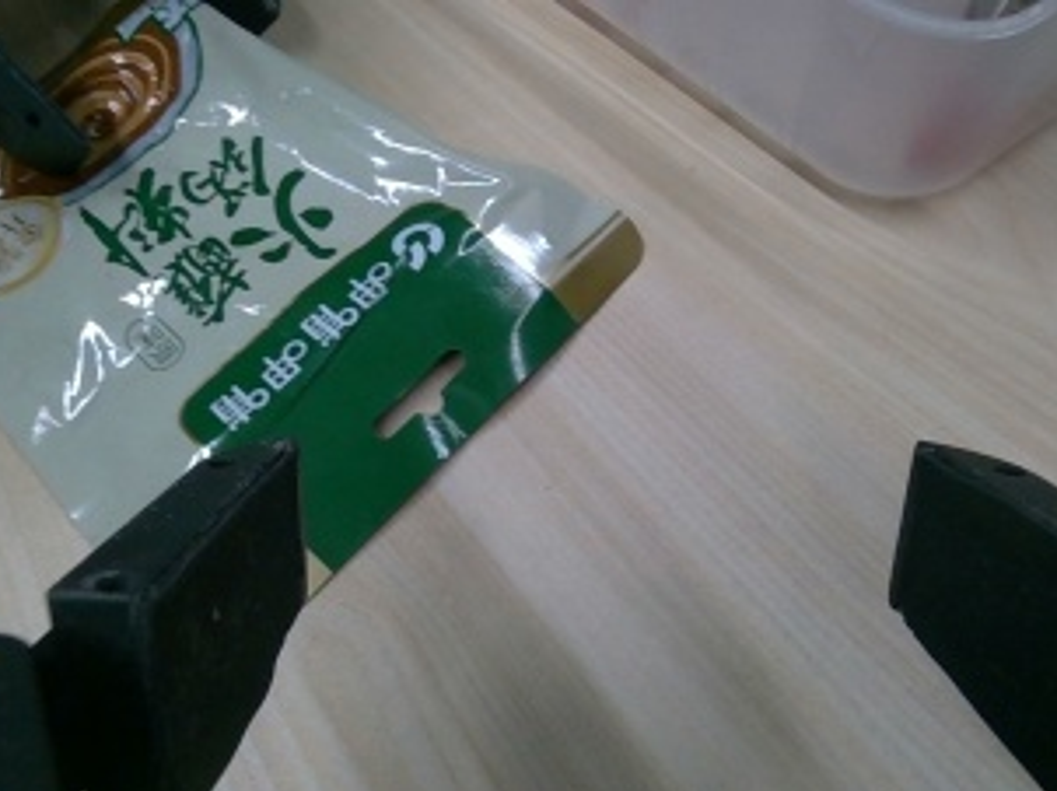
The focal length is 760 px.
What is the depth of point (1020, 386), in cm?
15.3
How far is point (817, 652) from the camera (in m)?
0.13
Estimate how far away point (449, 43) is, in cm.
22.4
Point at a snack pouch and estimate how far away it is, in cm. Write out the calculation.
Position in the image: (201, 299)
Endpoints: (24, 458), (373, 109)
Span in pixels = sqrt((373 - 24)^2 + (458 - 109)^2) = 494 px
Physical span: about 11.9 cm
Distance = focal length * physical span / span in pixels = 760 * 11.9 / 494 = 18.3 cm
